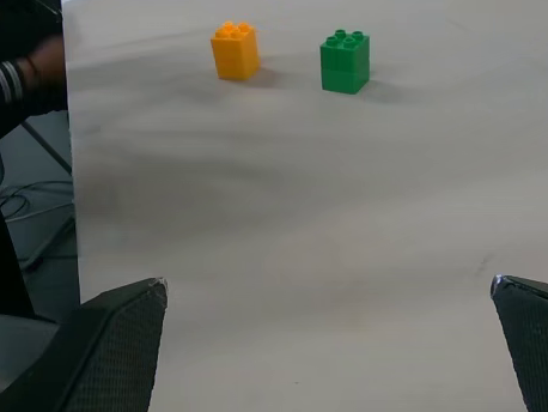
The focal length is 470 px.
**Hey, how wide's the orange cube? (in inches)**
1.5

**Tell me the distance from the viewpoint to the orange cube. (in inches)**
15.3

